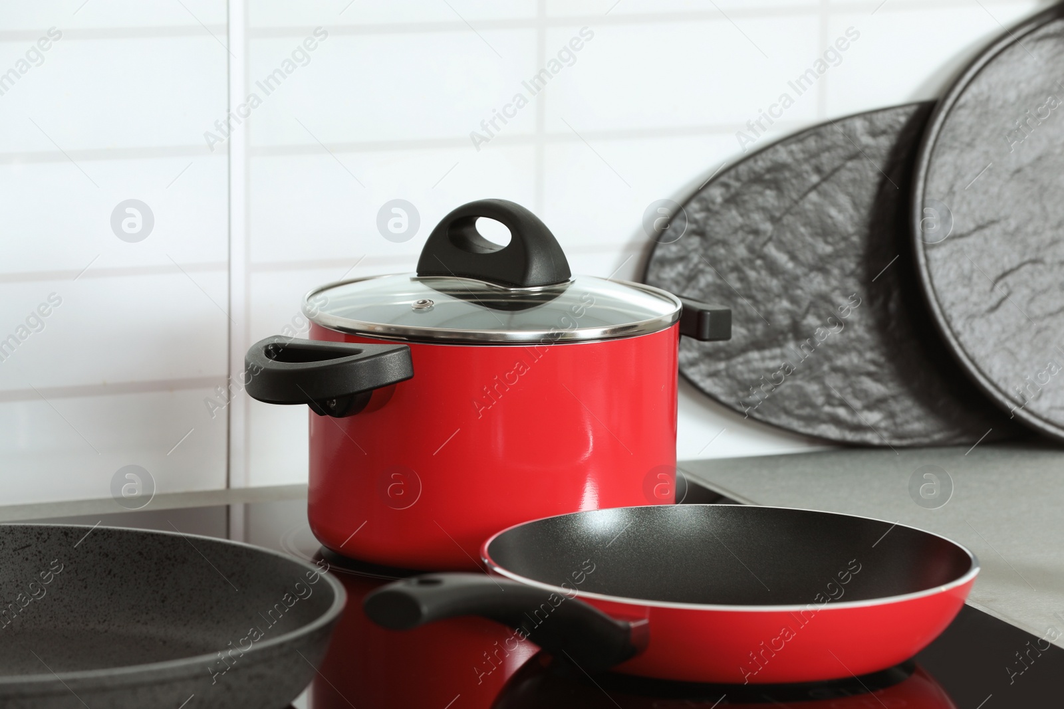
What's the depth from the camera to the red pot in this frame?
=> 88.4 cm
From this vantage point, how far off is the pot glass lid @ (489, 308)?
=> 91.2 cm
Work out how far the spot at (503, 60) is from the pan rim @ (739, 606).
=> 54.4 cm
